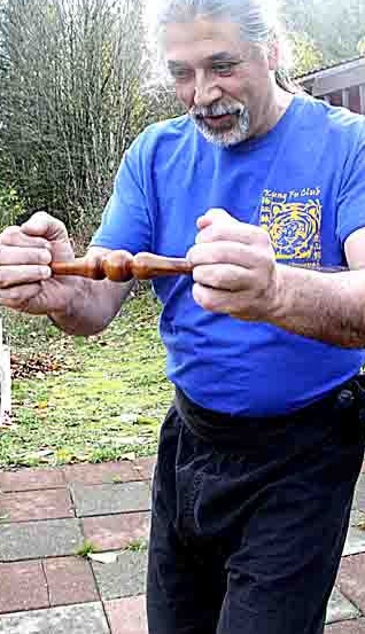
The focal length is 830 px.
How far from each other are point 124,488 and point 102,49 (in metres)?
12.4

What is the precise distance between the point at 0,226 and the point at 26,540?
1201cm

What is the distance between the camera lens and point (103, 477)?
4.99m

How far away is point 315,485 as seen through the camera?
1.75m

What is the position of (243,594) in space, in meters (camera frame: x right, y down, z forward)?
(0.12, 0.56, 1.71)

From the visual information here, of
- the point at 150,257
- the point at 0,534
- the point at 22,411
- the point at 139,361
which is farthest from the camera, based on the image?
the point at 139,361

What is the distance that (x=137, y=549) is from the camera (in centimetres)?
393

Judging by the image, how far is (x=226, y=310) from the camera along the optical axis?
4.12 ft

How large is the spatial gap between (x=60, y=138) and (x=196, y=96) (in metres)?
14.9

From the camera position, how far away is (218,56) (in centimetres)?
165

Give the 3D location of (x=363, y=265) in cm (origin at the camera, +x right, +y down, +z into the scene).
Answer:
(34, -10, 155)

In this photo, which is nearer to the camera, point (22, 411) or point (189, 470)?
point (189, 470)

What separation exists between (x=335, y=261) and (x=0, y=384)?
5002mm

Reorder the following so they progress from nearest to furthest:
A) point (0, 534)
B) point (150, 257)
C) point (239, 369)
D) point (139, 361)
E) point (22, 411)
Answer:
point (150, 257) < point (239, 369) < point (0, 534) < point (22, 411) < point (139, 361)

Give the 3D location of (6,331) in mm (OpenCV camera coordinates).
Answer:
(-2163, 181, 10253)

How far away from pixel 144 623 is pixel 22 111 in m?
15.1

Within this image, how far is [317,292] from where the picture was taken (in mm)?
1334

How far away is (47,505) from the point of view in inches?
179

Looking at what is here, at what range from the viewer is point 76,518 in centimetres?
433

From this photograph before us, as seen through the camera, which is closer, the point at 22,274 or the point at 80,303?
the point at 22,274

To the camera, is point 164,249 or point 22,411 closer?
point 164,249

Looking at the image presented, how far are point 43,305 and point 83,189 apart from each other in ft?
46.2

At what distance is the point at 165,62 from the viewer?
1.74 m
